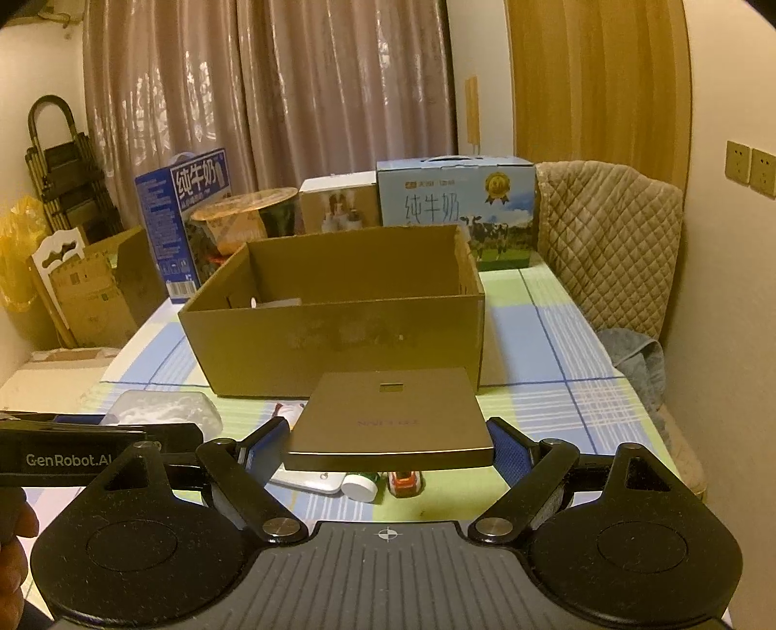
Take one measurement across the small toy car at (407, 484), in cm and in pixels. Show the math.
True size ≈ 3.2 cm
Opposite edges: (387, 485), (424, 484)
Size in the image = √((424 − 387)² + (485 − 484)²) = 37 px
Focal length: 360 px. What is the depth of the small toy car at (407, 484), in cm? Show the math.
Depth = focal length × true size ÷ size in the image = 360 × 3.2 ÷ 37 = 31.1 cm
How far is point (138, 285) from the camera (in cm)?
109.7
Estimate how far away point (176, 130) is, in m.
1.293
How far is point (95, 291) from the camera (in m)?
0.978
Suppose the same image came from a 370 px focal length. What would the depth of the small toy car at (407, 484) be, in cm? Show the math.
Depth = focal length × true size ÷ size in the image = 370 × 3.2 ÷ 37 = 32.0 cm
